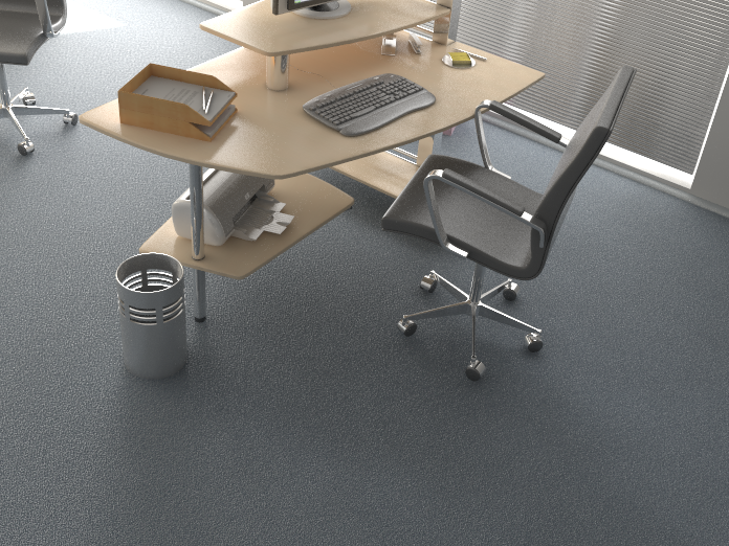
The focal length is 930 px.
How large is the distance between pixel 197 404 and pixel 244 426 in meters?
0.18

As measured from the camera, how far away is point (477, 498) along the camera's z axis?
2.83m

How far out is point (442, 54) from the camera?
3630 mm

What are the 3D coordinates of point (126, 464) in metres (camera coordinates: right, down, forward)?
(-0.71, 0.57, 2.84)

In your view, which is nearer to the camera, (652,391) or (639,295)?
(652,391)

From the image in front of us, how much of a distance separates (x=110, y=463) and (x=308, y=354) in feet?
2.52

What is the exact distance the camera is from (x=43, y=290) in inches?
136

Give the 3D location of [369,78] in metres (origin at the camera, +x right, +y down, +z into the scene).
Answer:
(0.02, -0.71, 3.36)

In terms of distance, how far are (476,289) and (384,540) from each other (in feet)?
3.32

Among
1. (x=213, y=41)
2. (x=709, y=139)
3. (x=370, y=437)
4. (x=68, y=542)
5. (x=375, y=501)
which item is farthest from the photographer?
(x=213, y=41)

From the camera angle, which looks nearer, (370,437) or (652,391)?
(370,437)

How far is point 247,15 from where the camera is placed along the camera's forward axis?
133 inches

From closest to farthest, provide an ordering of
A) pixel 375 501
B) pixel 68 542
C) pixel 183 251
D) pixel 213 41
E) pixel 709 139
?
1. pixel 68 542
2. pixel 375 501
3. pixel 183 251
4. pixel 709 139
5. pixel 213 41

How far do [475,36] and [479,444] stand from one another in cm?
245

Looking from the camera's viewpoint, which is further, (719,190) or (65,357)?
(719,190)

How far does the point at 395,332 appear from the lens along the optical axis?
3.41 metres

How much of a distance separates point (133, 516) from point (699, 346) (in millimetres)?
2105

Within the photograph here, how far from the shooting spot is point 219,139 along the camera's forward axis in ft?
9.72

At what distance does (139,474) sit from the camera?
2815mm

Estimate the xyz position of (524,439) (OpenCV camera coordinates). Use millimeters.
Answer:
(521, 544, 3033)

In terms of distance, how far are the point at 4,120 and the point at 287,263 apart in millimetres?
1681

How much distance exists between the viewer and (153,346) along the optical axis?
9.98 ft

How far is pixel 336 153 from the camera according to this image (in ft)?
9.70
